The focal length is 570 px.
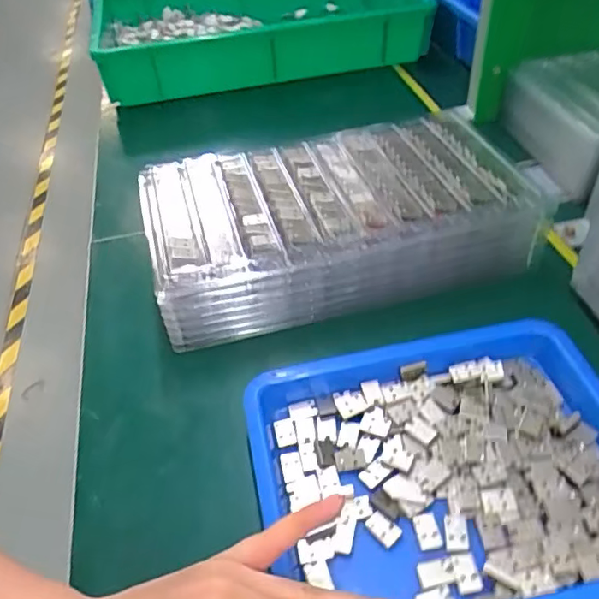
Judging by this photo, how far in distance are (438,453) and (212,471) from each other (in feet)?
0.45

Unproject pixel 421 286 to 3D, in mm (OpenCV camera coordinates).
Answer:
(95, -10, 442)

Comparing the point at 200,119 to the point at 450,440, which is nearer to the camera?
the point at 450,440

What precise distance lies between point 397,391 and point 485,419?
0.06 metres

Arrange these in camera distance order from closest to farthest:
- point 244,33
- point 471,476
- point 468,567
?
point 468,567 → point 471,476 → point 244,33

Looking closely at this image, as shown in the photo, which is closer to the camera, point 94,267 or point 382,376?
point 382,376

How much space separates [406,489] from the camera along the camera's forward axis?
32.4cm

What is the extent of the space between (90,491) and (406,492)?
189 millimetres

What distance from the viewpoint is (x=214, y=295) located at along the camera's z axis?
0.40 metres

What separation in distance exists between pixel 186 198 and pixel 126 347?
0.13 meters

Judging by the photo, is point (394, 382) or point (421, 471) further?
point (394, 382)

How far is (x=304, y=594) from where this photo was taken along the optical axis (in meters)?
0.25

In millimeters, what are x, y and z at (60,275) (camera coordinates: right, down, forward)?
(-960, -98, 2285)

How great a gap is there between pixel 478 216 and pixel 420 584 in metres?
0.26

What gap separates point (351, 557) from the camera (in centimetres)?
30.4

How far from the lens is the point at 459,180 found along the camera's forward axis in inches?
17.33

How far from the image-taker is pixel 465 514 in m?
0.31

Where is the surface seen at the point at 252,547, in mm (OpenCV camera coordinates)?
(-22, 114, 263)

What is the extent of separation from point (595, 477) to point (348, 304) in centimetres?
19.6

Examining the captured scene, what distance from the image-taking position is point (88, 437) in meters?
0.37

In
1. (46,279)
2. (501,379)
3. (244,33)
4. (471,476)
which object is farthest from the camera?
(46,279)

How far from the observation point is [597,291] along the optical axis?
1.368 ft

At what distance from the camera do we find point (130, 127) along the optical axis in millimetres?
763
